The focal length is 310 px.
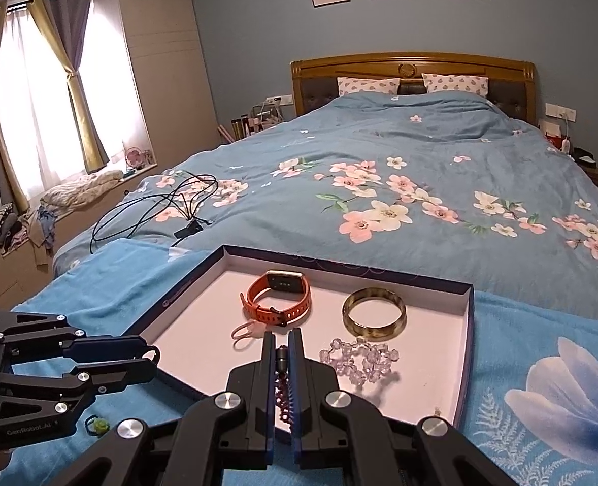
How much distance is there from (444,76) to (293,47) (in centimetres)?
120.6

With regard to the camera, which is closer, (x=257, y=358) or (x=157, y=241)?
(x=257, y=358)

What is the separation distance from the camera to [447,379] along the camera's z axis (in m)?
0.22

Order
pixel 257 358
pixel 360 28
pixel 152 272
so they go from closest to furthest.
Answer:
pixel 257 358
pixel 152 272
pixel 360 28

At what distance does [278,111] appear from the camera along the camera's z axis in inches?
98.48

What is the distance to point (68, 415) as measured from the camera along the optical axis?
4.09 inches

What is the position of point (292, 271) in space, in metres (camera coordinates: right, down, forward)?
(-0.008, 0.032, 0.355)

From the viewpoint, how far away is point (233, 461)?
6.2 cm

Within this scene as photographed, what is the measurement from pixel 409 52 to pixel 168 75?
6.402 ft

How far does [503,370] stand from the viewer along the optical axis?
8.12 inches

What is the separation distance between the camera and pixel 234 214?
680mm

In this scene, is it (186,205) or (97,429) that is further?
(186,205)

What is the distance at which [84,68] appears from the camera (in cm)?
179.6

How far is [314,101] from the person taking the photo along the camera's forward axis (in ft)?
7.29

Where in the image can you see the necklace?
(284, 395)

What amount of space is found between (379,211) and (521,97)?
5.933 ft

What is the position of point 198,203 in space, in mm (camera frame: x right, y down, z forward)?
(-297, -119, 894)

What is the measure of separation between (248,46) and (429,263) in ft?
8.61
